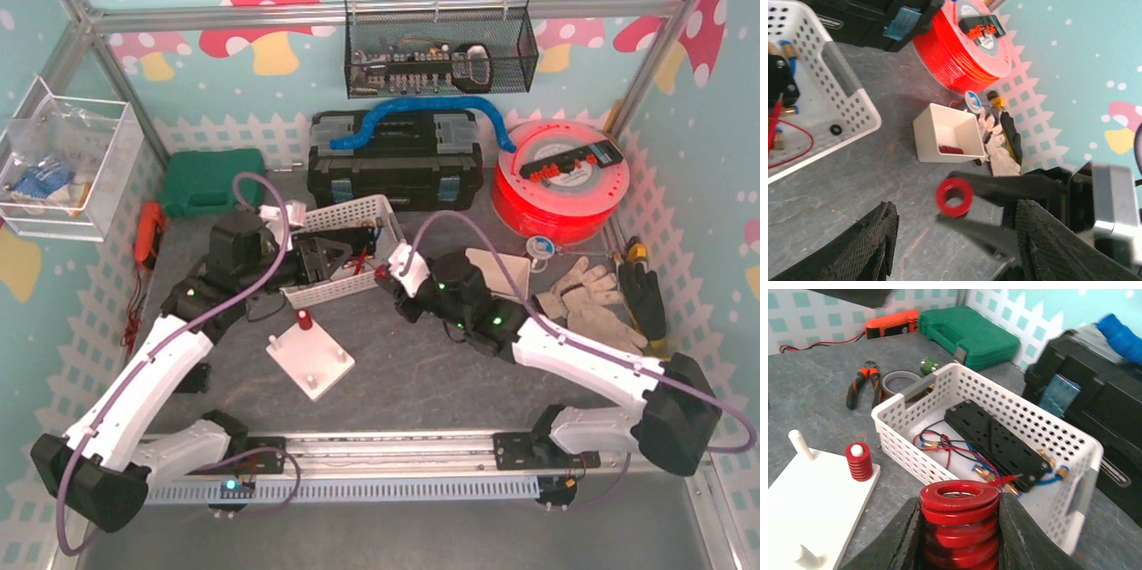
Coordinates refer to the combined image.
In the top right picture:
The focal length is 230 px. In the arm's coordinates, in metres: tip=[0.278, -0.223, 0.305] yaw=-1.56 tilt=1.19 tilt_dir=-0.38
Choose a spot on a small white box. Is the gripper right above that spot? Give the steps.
Small white box: pixel (926, 137)
Spot straight below the gripper: (793, 280)
Gap right in the image ~ 0.135 m
Gap up in the image ~ 0.252 m
Image right, in the arm's axes = (cos(yaw), sin(yaw)) = (cos(-1.56), sin(-1.56)) = (0.011, -1.000)
Image up, in the arm's axes = (-sin(yaw), cos(yaw)) = (1.000, 0.011)
Move = gap right * image right + gap up * image up = 0.135 * (0.011, -1.000) + 0.252 * (1.000, 0.011) = (0.253, -0.132) m
New position = tip + move = (0.278, -0.223) + (0.253, -0.132) = (0.531, -0.355) m
Length of the move = sqrt(0.253**2 + (-0.132)**2) = 0.285 m
Lined up (within 0.02 m)? 0.285 >= 0.02, so no
